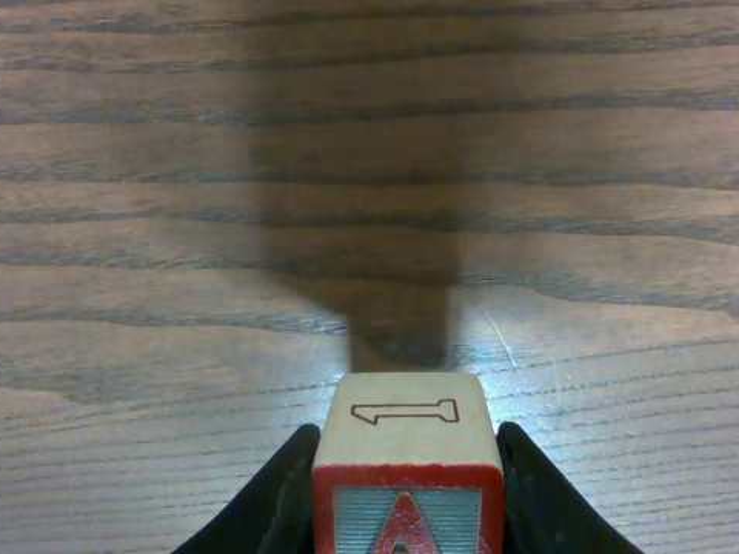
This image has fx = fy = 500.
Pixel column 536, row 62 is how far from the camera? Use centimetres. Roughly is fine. 11 centimeters.
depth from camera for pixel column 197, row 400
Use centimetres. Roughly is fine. 13 centimeters.
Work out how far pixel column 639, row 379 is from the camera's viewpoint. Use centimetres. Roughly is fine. 13 centimeters.
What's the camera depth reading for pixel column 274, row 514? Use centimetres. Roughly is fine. 7 centimeters.
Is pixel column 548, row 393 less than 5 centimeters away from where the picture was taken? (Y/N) N.
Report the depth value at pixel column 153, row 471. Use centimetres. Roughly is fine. 14 centimeters.
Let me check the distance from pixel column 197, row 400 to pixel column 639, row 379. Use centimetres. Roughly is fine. 12 centimeters.
